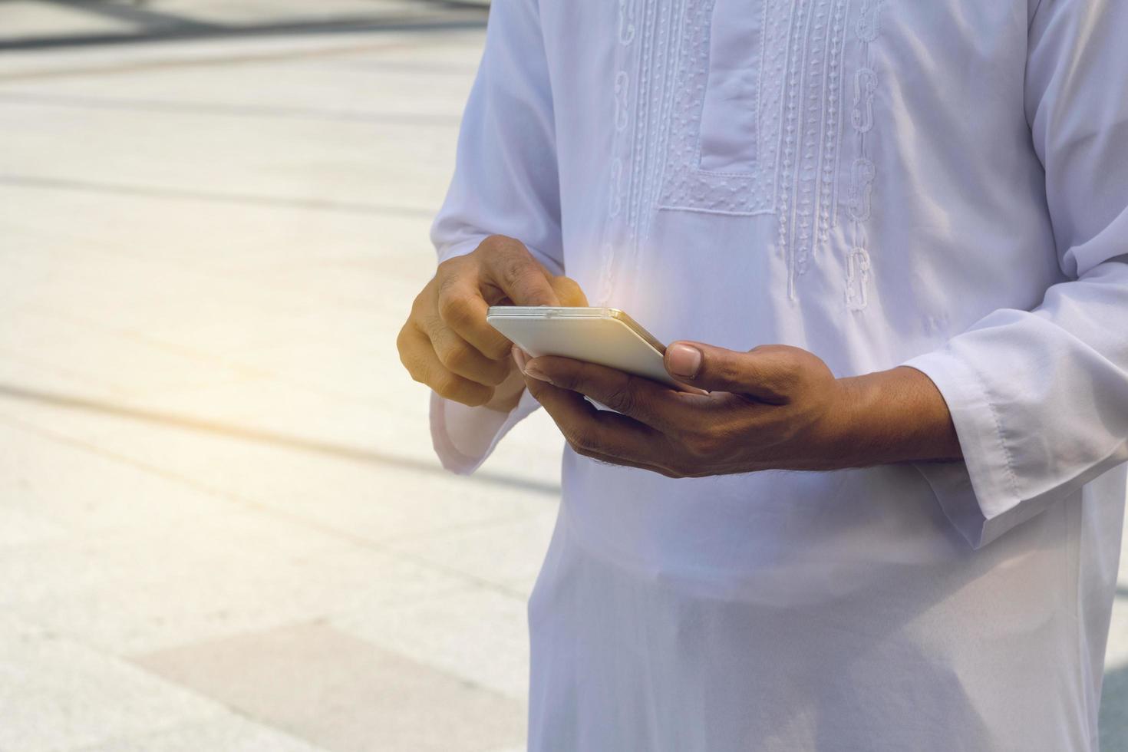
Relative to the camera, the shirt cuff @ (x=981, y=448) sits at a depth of 4.2 ft.
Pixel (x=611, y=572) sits 4.7 ft from the camera.
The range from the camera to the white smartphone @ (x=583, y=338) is 4.0 ft.
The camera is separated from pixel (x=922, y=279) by 4.3 ft.
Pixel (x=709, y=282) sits 4.5 ft from the camera.
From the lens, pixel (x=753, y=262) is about 4.4 ft away.
